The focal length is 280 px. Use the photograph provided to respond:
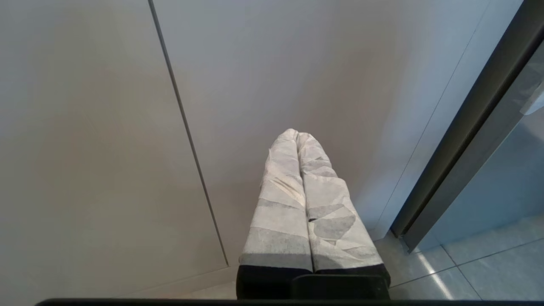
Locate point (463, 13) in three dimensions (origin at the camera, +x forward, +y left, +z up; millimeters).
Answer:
(414, -289, 214)

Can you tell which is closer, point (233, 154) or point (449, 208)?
point (233, 154)

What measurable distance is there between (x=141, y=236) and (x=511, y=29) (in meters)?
0.785

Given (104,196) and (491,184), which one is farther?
(491,184)

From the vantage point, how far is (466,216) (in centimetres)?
79.0

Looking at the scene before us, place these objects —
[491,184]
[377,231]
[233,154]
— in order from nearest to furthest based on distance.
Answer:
[233,154], [491,184], [377,231]

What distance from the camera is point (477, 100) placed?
0.561 m

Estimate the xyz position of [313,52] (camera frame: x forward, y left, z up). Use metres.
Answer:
(0.382, -0.057, 0.143)

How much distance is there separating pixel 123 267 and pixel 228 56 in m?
0.554

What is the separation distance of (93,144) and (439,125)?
655mm

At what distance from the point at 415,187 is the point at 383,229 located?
20.4cm

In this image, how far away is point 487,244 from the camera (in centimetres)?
92.4

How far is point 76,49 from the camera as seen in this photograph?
11.85 inches

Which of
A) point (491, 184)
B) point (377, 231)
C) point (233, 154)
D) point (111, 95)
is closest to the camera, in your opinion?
point (111, 95)

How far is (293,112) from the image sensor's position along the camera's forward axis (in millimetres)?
447

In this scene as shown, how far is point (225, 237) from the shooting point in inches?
26.10

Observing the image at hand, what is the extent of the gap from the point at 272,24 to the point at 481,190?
26.31 inches

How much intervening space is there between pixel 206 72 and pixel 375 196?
1.863 feet

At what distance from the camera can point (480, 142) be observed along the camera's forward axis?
583mm

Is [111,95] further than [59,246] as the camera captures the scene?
No

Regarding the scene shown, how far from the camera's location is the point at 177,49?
0.331 m

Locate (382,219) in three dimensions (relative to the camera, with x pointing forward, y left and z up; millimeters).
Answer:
(859, -344, -202)

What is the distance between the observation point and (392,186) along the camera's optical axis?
2.393ft
